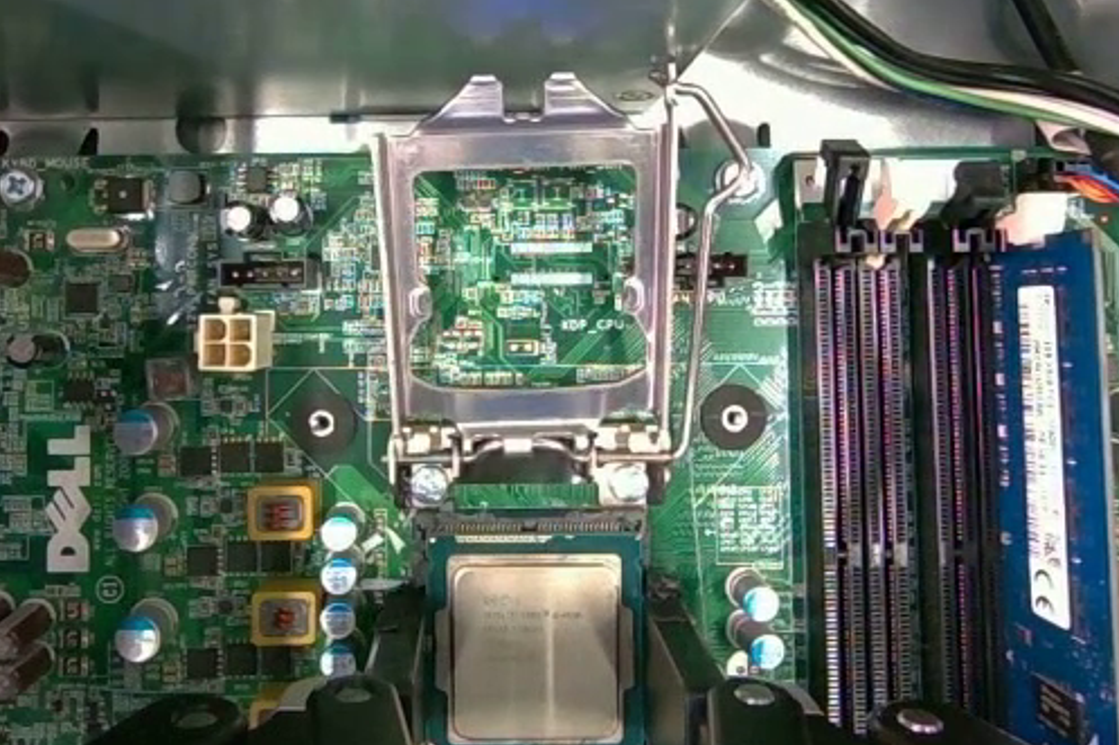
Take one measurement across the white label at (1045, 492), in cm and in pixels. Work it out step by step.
Real size ≈ 5.3 cm
Opposite edges: (1036, 286), (1051, 621)
Size in pixels = sqrt((1051 - 1036)^2 + (621 - 286)^2) = 335 px
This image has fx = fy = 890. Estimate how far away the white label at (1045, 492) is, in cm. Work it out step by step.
Distance = focal length * real size / size in pixels = 890 * 5.3 / 335 = 14.1 cm
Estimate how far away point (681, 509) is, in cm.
16.2
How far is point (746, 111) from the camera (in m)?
0.174
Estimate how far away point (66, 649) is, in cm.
16.0
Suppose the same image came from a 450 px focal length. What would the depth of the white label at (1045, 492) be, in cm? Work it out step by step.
Distance = focal length * real size / size in pixels = 450 * 5.3 / 335 = 7.1 cm
